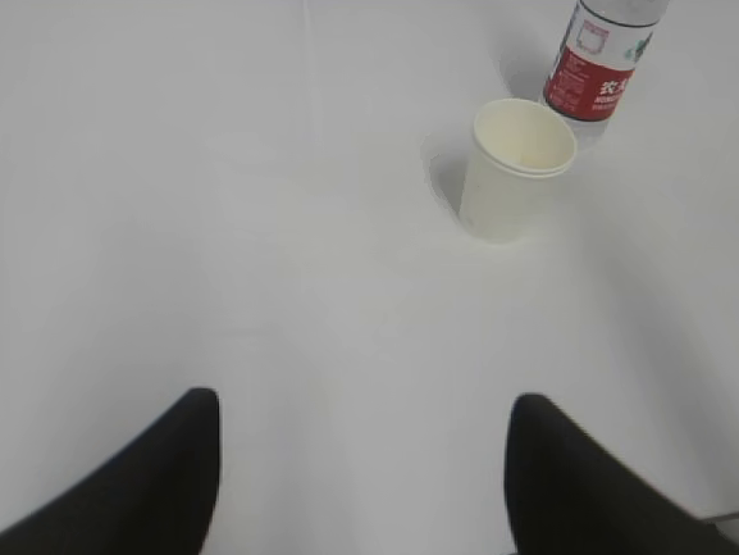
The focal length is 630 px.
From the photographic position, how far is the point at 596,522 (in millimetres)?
84

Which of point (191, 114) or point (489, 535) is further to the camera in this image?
point (191, 114)

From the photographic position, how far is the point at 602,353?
41.8 centimetres

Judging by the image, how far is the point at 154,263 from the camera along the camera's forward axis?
42.5cm

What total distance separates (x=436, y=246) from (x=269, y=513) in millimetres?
218

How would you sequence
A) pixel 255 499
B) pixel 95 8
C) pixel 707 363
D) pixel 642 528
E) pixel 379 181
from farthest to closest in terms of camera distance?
pixel 95 8 > pixel 379 181 > pixel 707 363 > pixel 255 499 > pixel 642 528

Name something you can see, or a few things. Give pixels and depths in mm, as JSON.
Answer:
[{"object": "bottle", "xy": [602, 45], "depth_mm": 472}, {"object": "cup", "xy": [516, 168], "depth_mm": 402}]

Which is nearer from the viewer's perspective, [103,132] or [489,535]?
[489,535]

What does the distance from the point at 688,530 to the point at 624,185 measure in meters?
0.49

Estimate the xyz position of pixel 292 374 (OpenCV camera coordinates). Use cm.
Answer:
(-4.7, 5.9, 38.3)

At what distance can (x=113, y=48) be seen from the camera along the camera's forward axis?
57.4 centimetres

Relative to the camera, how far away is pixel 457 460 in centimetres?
36.1

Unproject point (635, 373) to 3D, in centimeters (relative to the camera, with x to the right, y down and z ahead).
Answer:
(17.0, 6.1, 41.0)

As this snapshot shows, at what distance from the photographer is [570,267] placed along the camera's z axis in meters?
0.46

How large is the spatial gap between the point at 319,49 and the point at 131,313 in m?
0.34

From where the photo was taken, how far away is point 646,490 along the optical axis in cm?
8.8

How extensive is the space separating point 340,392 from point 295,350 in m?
0.04

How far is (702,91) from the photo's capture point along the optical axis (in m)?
0.63
